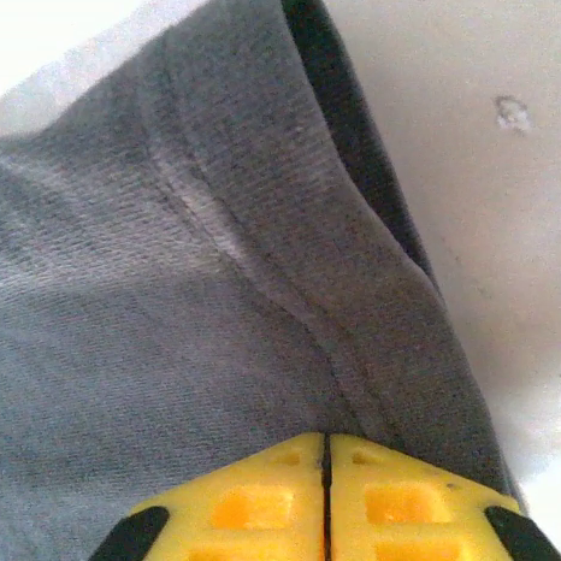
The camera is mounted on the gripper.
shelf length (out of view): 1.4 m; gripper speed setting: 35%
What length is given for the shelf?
1.4 m
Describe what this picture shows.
A close-up of grey fabric with a stitched hem lying on a pale surface, with two yellow gripper fingers at the bottom edge.
For the cloth located at [182, 296], what's the left/right correction for the gripper?
1.1 inches to the left
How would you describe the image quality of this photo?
Grainy and somewhat soft
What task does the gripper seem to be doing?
It seems to be grasping or handling a piece of fabric, perhaps to move or fold it.
